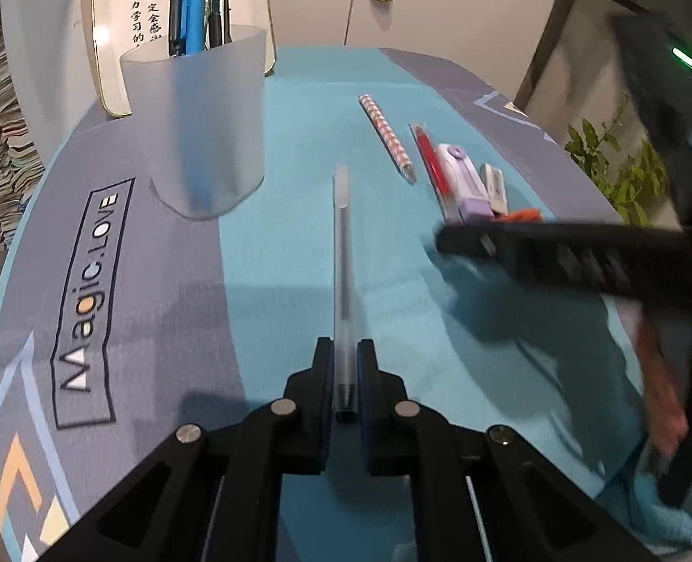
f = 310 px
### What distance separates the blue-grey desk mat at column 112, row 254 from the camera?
roughly 13.6cm

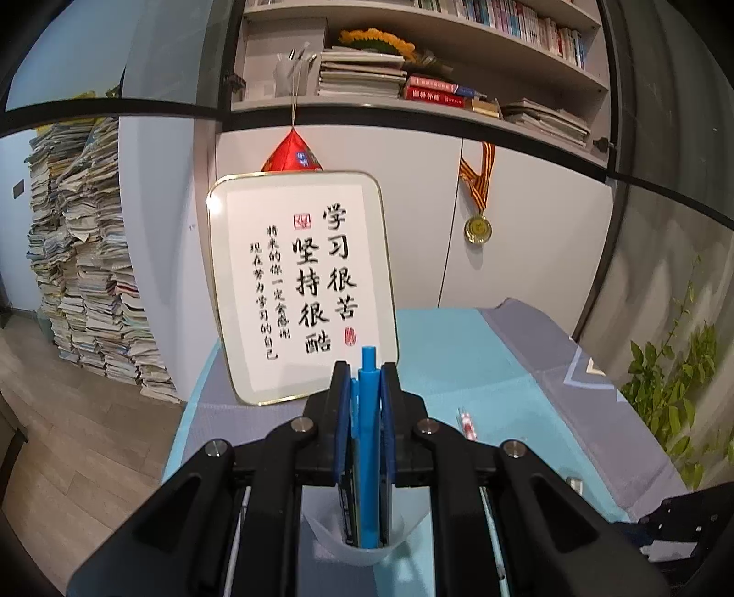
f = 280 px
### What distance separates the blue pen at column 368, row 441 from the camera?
roughly 11.2cm

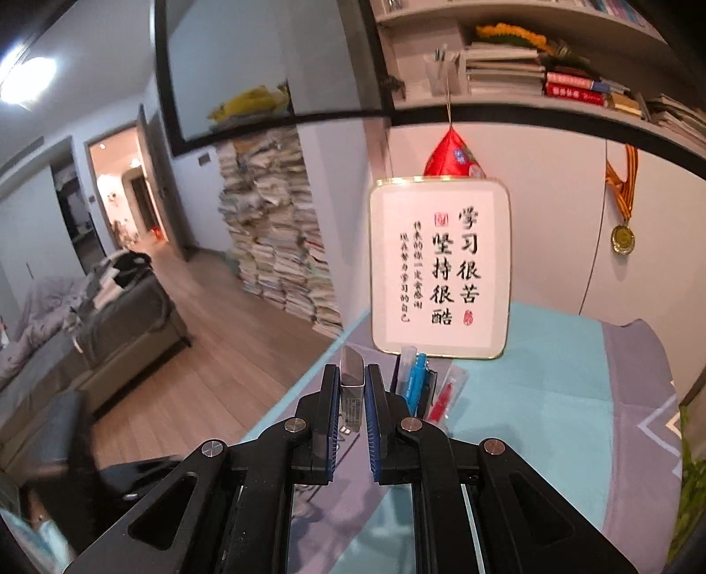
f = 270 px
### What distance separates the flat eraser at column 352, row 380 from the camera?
roughly 11.5cm

